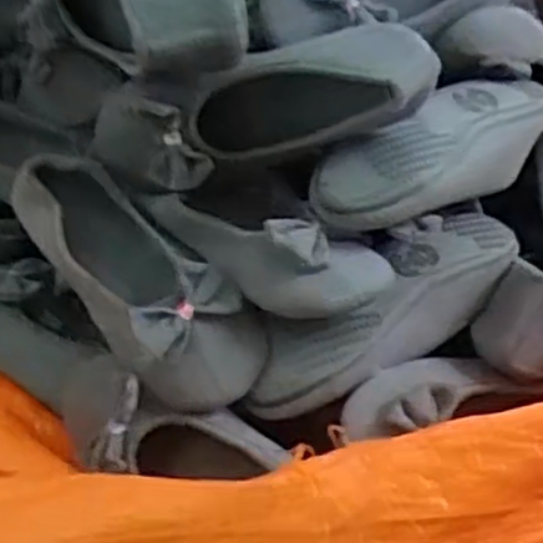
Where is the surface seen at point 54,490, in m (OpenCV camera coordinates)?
(-0.117, 0.118, 0.490)

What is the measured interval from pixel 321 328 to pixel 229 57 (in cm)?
19.6

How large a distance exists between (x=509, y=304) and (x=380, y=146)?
14.6 cm

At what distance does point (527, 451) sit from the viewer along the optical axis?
45.4 cm

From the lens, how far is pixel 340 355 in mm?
624

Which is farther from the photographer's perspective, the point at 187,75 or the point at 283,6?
the point at 283,6

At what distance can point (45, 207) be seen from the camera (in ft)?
2.132

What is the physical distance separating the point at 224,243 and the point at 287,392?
0.375 feet

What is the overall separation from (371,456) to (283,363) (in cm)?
17.0

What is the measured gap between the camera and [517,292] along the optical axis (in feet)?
2.031

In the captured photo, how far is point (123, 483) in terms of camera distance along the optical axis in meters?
0.471

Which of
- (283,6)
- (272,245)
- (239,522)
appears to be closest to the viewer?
(239,522)

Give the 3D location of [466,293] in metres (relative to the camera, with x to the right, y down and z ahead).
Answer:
(0.145, 0.016, 0.655)

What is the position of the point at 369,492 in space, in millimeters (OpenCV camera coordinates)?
(49, 110, 443)

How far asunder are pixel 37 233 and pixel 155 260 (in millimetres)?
88

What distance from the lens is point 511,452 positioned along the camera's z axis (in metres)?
0.453

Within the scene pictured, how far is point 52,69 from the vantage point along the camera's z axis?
2.413 feet

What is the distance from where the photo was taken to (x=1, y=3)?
2.857ft

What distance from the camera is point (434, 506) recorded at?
0.444 m

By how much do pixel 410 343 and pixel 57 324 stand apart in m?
0.315

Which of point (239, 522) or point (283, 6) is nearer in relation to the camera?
point (239, 522)

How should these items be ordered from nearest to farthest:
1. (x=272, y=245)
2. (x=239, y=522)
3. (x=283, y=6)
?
(x=239, y=522), (x=272, y=245), (x=283, y=6)

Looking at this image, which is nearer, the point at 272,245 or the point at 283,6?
the point at 272,245
